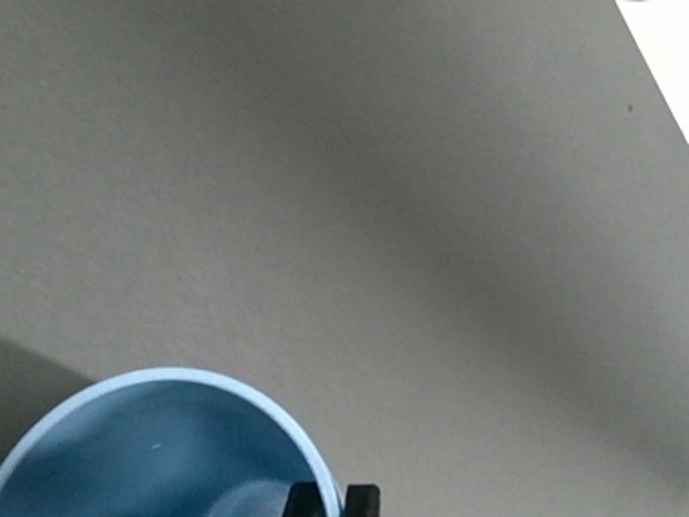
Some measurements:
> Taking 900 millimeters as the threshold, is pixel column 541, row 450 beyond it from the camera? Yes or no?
No.
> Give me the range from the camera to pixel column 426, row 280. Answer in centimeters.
About 31.2 centimeters.
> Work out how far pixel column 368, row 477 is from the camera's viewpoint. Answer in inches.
About 11.8 inches.
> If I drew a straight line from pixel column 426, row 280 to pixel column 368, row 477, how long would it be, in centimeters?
About 9.0 centimeters.
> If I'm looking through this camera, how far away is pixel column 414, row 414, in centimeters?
About 31.4 centimeters.
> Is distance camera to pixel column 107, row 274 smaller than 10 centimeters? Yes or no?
No.
